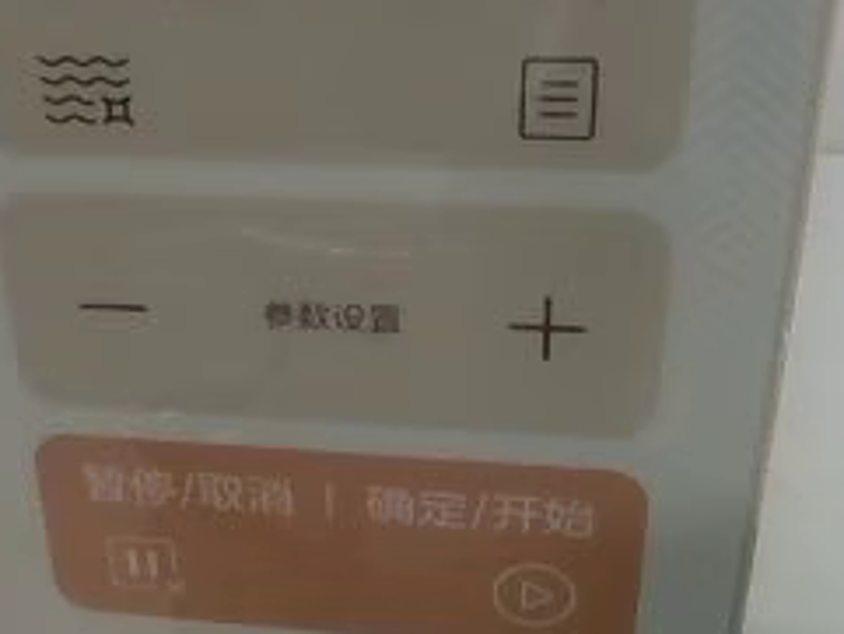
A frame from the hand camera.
What is the longest measurement of the orange key?
My estimate is 5.9 cm.
In the actual world, the button at column 173, row 558 is how far from the orange key at column 337, row 551?
Looks like 1.7 cm.
Estimate depth: the orange key.
It's roughly 13.6 cm from the lens.
